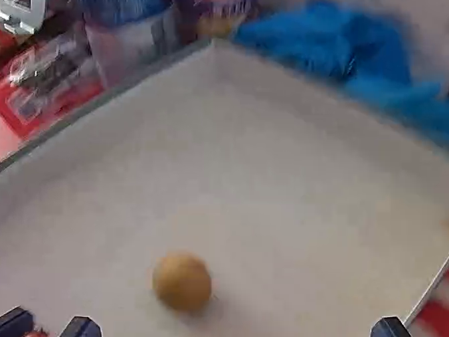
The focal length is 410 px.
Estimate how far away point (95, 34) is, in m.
0.251
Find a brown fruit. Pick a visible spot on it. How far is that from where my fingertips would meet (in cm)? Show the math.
Where the fingertips would meet: at (237, 325), depth ≈ 12.9 cm
Brown fruit: at (180, 274), depth ≈ 16.2 cm
Forward = object depth − fingertip depth = 16.2 − 12.9 = 3.3 cm
Right of the fingertips ≈ -2.2 cm
Down from the fingertips ≈ -1.1 cm
Distance = √(forward² + right² + down²) = √(3.3² + (-2.2)² + (-1.1)²) = 4.1 cm
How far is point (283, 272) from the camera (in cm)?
18.7
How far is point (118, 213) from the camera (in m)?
0.217
